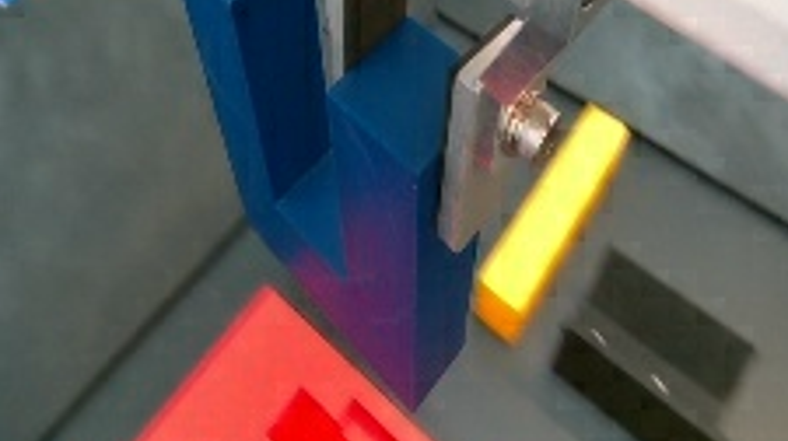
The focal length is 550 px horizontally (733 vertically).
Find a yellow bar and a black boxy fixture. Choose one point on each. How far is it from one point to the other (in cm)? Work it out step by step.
Yellow bar: pixel (537, 243), depth ≈ 44.5 cm
Black boxy fixture: pixel (677, 376), depth ≈ 42.3 cm
Offset in the image plane ≈ 13.0 cm
Depth offset = 44.5 - 42.3 = 2.2 cm
Distance = sqrt(offset in the image plane^2 + depth offset^2) = sqrt(13.0^2 + 2.2^2) = 13.2 cm
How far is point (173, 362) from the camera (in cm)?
43.9
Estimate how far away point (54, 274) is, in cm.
41.0
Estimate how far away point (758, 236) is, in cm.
49.5
